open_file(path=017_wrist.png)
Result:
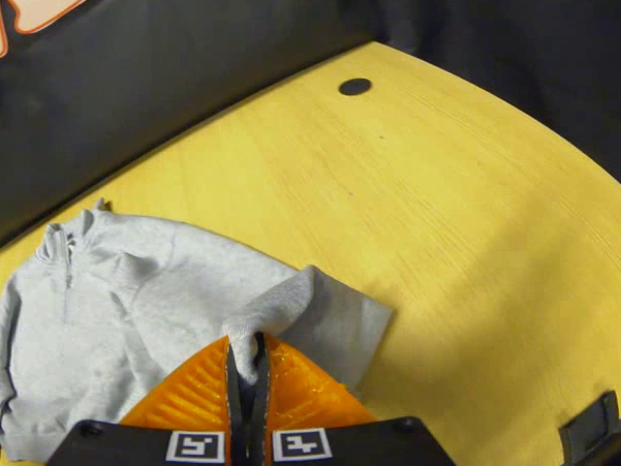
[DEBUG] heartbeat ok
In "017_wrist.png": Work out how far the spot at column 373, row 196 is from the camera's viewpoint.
36.7 cm.
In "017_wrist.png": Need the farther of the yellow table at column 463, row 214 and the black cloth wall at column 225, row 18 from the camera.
The black cloth wall.
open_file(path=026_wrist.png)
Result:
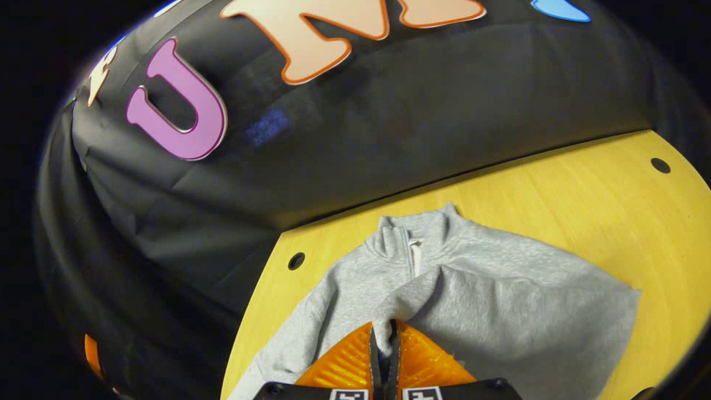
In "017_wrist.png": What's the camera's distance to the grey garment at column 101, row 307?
34.5 cm.
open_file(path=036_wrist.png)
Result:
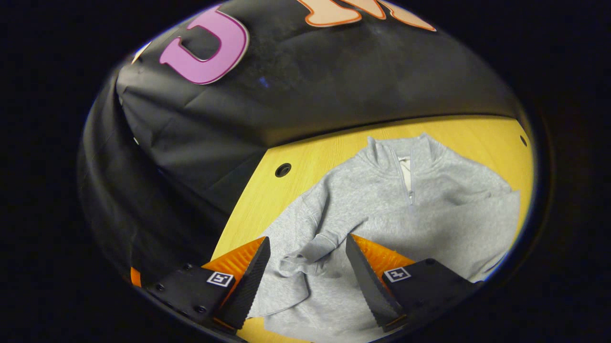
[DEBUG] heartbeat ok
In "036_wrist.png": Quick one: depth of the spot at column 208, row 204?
60.7 cm.
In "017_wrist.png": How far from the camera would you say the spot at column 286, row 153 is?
46.0 cm.
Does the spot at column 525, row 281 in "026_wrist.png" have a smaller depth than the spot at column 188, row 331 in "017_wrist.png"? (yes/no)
Yes.
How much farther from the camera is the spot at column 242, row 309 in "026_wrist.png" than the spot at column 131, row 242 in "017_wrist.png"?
31.1 cm.
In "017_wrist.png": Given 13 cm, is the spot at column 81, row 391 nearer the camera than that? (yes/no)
No.
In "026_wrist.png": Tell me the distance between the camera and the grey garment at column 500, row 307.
17.7 cm.
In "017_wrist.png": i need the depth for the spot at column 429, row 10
54.6 cm.
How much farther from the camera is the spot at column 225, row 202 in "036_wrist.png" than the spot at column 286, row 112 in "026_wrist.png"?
24.6 cm.
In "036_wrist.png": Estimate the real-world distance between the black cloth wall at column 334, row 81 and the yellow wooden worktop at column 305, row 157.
24.9 cm.
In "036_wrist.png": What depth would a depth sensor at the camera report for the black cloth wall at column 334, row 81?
28.9 cm.
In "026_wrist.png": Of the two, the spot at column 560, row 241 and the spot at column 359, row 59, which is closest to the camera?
The spot at column 560, row 241.
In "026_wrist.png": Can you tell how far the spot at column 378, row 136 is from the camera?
42.2 cm.
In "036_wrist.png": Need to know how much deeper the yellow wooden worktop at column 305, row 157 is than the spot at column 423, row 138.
19.3 cm.
